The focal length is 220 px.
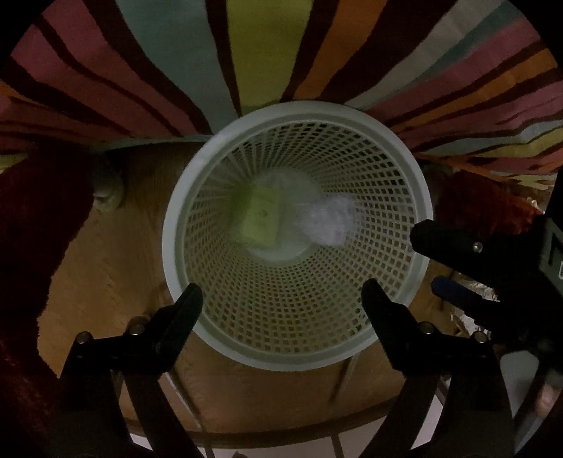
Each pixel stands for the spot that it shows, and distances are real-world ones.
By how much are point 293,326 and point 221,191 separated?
0.172 metres

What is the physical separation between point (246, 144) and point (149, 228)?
0.296m

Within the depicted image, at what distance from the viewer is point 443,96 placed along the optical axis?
87 mm

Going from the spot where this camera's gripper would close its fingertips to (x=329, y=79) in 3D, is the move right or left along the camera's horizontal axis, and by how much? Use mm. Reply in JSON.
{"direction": "right", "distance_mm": 28}

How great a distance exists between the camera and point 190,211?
0.154 metres

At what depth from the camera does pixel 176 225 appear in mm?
140

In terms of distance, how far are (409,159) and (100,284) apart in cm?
58.2

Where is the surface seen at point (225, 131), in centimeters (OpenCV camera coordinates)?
(-3.8, -6.5, 13.1)

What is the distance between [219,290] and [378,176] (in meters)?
0.208

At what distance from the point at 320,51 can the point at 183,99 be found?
9.3 centimetres

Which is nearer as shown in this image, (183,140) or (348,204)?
(183,140)

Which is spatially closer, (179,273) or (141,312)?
(179,273)

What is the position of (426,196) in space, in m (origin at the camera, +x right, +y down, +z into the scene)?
(0.140, -0.032, 0.174)

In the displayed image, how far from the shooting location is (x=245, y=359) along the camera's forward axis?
17.2cm

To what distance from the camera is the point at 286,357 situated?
0.629 feet

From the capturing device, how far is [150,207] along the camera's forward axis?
1.121 ft

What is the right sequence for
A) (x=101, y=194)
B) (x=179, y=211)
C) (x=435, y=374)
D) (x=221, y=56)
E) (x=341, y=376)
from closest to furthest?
1. (x=435, y=374)
2. (x=221, y=56)
3. (x=179, y=211)
4. (x=101, y=194)
5. (x=341, y=376)

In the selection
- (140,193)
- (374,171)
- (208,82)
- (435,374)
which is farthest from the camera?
(140,193)

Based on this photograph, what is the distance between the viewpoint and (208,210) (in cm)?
21.0

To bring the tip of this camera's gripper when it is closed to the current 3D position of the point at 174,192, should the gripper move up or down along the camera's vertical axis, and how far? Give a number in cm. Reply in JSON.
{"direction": "up", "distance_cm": 6.0}

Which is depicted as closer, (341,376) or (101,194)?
(101,194)

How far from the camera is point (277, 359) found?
0.608 ft

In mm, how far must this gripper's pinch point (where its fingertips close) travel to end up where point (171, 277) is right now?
85

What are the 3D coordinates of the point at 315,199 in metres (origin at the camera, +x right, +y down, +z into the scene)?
(0.047, -0.041, 0.298)

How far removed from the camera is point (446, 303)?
509mm

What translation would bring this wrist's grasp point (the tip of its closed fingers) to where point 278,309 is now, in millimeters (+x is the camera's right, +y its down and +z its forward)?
(-3, 65, 128)

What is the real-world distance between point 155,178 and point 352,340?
1.284 feet
